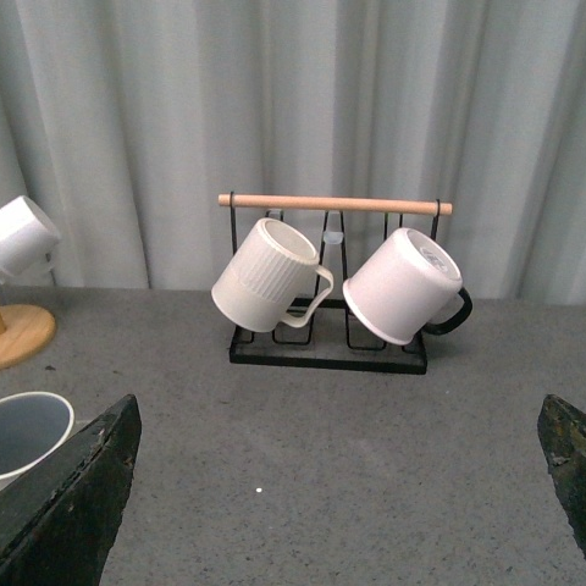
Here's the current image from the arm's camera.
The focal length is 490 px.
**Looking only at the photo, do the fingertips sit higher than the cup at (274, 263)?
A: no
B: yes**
A

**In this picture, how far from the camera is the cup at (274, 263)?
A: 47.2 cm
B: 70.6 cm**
A

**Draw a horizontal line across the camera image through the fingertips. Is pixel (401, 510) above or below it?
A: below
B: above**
A

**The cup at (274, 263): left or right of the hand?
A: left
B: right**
A

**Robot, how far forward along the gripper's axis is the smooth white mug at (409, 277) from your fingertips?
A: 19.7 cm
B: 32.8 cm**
B

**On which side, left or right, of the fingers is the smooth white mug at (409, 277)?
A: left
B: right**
B

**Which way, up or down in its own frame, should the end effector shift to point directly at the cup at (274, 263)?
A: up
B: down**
B

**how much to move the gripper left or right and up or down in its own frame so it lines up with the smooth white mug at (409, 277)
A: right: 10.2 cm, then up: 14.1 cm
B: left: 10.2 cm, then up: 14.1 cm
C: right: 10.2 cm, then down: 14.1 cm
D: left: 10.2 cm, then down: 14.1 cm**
C

